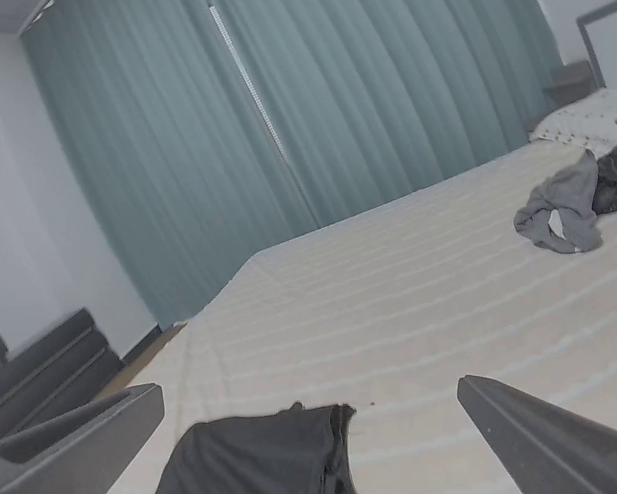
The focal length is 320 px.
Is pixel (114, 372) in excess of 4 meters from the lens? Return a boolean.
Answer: false
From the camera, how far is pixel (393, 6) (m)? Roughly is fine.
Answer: 1.4 meters
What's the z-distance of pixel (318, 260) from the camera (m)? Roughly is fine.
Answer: 1.2 meters
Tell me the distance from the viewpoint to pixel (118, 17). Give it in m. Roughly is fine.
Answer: 1.6 meters
